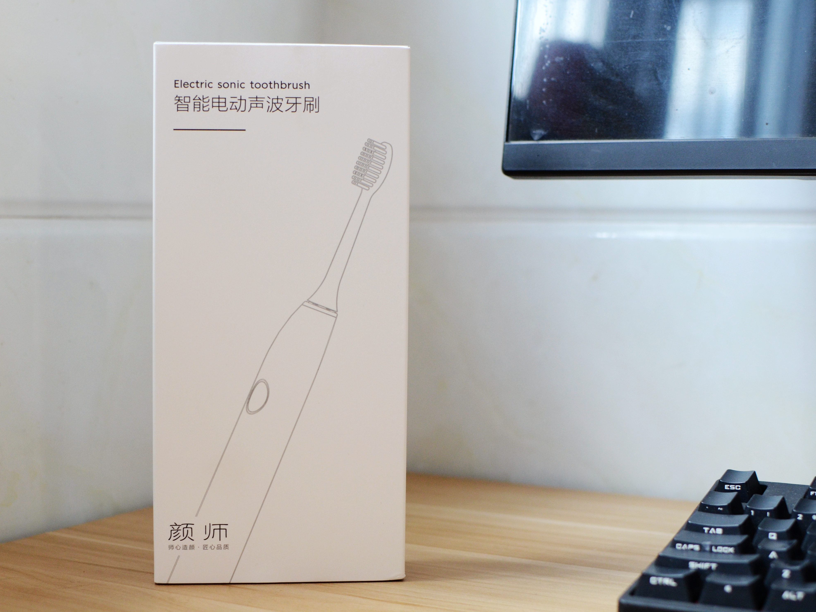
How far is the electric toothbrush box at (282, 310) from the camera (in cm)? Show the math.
Edges: (279, 44), (279, 582)
True size ≈ 24.8 cm
Size in the image = 582 - 44 = 538 px
Focal length ≈ 1460 px
Distance = focal length * true size / size in the image = 1460 * 24.8 / 538 = 67.3 cm
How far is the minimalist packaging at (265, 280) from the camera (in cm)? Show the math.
Edges: (278, 45), (278, 582)
True size ≈ 24.8 cm
Size in the image = 582 - 45 = 537 px
Distance = focal length * true size / size in the image = 1460 * 24.8 / 537 = 67.4 cm
